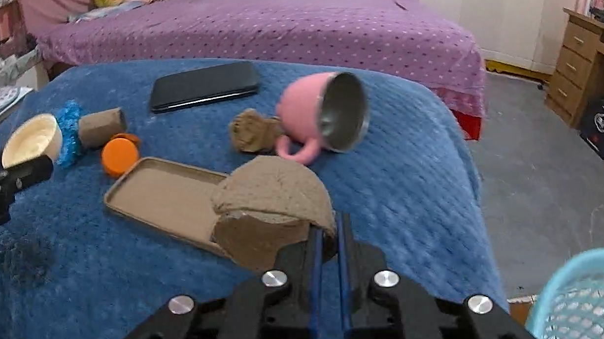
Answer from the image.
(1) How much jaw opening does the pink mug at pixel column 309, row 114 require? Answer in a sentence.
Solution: I'd estimate 0.092 m.
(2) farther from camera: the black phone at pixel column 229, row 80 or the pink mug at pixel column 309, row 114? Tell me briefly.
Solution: The black phone, I'd say.
